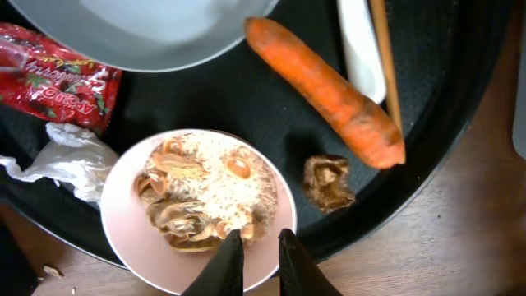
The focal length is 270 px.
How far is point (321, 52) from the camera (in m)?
0.18
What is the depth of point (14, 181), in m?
0.20
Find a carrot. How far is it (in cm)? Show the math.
Position in the image: (329, 85)
Endpoints: (258, 18), (399, 163)
Size in the image = √((399 − 258)² + (163 − 18)²) = 202 px
True size ≈ 12.4 cm
Depth = focal length × true size ÷ size in the image = 270 × 12.4 ÷ 202 = 16.6 cm
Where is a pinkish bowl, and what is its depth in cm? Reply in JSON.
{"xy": [124, 239], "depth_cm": 17.7}
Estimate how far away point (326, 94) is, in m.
0.16
